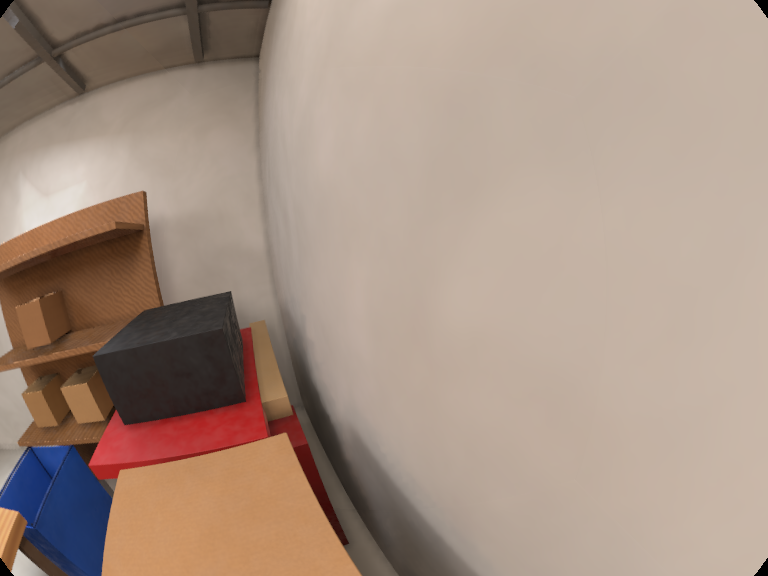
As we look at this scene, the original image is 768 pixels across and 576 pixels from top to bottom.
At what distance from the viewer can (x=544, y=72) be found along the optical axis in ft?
0.33

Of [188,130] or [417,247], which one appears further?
[188,130]

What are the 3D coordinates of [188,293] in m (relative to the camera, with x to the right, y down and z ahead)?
(-1.247, 0.035, 1.507)

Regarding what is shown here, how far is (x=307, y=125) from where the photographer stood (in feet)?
1.59

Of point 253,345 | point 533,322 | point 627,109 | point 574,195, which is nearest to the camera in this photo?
point 627,109

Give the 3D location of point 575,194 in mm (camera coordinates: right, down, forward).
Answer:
(93, -45, 110)

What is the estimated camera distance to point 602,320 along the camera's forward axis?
10.9 centimetres

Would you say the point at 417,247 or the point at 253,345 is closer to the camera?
the point at 417,247

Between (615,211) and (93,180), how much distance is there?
2.28m

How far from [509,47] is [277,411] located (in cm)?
99.7

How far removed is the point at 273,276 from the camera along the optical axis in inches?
69.40

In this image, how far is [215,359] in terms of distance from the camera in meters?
0.72

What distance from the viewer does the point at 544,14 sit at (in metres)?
0.08

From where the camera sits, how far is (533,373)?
15.3 cm

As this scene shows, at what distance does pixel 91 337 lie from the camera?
0.78 metres

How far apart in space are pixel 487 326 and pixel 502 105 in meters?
0.14

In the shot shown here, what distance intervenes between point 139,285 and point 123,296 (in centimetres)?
12.0

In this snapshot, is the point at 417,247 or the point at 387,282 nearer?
the point at 417,247

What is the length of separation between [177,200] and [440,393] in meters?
1.86

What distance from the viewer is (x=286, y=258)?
1.02 metres

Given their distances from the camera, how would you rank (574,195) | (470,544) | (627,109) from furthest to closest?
(470,544) > (574,195) > (627,109)

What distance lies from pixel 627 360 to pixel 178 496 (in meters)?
0.60

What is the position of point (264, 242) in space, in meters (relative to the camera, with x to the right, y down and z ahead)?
(-0.770, -0.293, 1.696)
